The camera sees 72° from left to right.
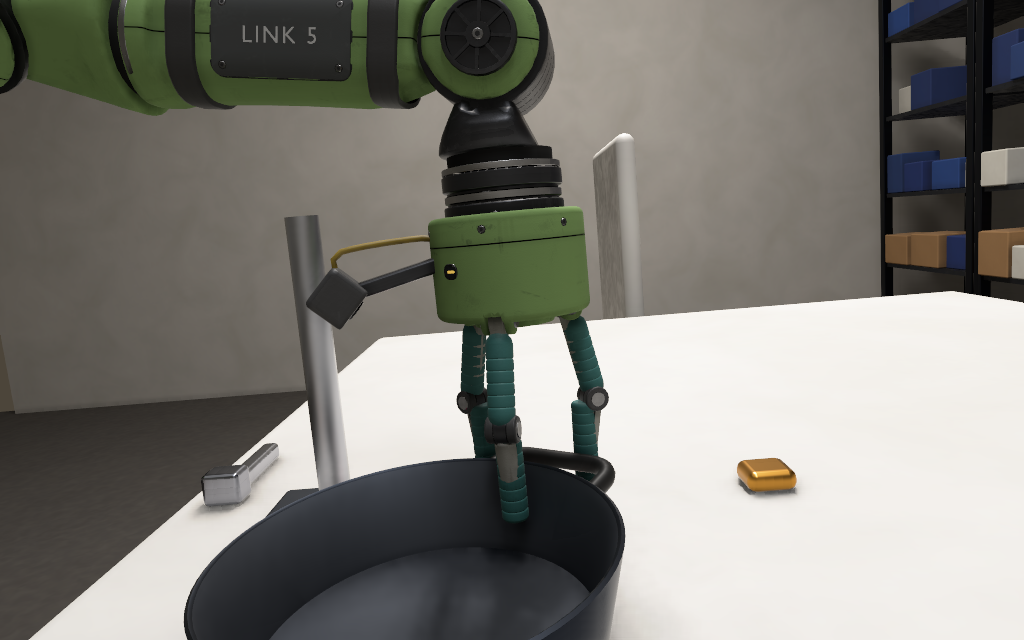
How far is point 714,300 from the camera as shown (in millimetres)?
4425

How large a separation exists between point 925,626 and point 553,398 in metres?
0.455

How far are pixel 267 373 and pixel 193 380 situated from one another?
1.583ft

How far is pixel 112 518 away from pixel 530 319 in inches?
110.63

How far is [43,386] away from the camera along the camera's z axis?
4530 mm

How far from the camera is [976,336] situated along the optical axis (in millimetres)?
858

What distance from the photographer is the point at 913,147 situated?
4286 mm

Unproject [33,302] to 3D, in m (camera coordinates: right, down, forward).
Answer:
(-3.040, -0.111, 4.454)

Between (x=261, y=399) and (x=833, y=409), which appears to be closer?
(x=833, y=409)

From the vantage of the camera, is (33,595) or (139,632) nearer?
(139,632)

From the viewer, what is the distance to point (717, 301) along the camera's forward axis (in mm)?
4426

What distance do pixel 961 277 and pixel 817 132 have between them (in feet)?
4.271

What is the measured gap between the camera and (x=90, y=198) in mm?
4360

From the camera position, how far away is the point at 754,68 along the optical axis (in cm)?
422.7

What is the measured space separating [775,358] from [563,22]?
3.830 m

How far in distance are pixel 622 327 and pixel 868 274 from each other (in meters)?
3.857

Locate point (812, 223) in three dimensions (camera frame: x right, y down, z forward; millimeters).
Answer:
(1867, -599, 4354)

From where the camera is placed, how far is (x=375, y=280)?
1.173ft

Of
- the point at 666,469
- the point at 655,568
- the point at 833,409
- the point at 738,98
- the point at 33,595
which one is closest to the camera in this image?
the point at 655,568

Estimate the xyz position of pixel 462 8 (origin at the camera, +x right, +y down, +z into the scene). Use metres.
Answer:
(-0.023, -0.146, 0.329)

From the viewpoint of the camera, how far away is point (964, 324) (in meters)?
0.936

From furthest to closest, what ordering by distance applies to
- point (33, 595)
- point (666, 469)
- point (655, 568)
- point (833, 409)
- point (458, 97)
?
point (33, 595) > point (833, 409) > point (666, 469) > point (655, 568) > point (458, 97)

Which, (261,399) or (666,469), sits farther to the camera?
(261,399)
